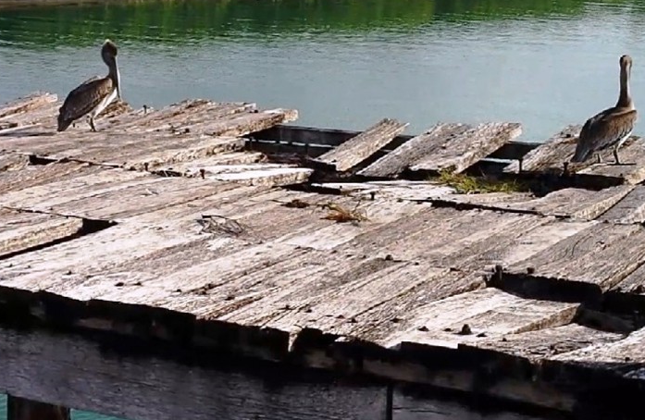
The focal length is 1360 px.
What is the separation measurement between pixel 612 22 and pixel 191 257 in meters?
33.7

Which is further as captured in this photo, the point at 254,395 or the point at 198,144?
the point at 198,144

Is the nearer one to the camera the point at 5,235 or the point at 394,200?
the point at 5,235

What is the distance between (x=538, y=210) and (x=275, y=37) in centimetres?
2736

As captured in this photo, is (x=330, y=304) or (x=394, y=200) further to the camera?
(x=394, y=200)

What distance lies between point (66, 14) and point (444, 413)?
35759 mm

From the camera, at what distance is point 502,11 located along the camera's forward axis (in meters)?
41.6

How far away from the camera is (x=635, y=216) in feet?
24.3

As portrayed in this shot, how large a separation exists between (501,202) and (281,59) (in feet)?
74.3

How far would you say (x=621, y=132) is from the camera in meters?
8.62

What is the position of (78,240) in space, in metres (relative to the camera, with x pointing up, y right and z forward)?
(-0.14, -1.15, 6.40)

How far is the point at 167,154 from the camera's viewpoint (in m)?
8.88

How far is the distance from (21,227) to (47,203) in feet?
2.33

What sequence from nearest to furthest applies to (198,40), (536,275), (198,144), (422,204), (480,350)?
(480,350) < (536,275) < (422,204) < (198,144) < (198,40)

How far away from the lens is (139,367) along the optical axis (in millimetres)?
5463

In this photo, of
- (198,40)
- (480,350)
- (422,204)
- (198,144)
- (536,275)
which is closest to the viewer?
(480,350)

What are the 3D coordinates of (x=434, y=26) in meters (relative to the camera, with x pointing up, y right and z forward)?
(5.07, 3.09, 37.47)

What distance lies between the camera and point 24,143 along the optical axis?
952 centimetres

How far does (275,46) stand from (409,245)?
26.2m

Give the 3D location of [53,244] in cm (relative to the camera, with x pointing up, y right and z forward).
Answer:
(-17, -128, 651)

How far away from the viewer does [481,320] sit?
5.18 metres

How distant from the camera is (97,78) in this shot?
10.7m

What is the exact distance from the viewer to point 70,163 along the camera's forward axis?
28.4 feet
